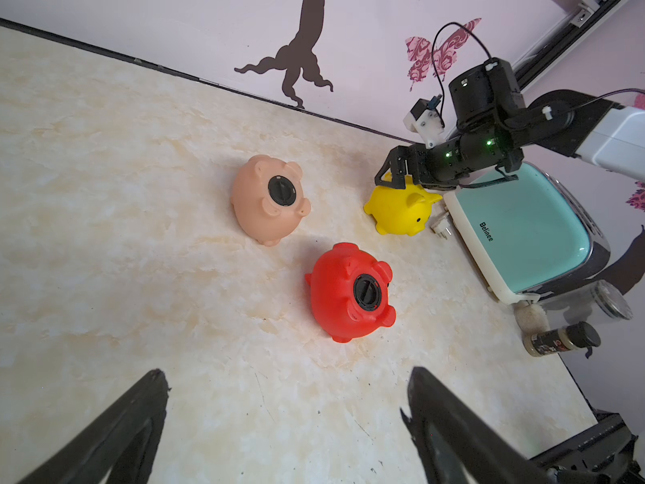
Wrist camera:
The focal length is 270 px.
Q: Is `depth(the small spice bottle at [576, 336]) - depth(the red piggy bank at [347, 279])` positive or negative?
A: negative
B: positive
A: B
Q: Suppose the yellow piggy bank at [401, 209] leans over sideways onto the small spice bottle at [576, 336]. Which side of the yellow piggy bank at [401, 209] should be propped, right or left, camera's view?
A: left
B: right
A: B
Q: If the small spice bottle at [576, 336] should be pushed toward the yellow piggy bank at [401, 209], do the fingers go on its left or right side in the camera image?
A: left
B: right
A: B
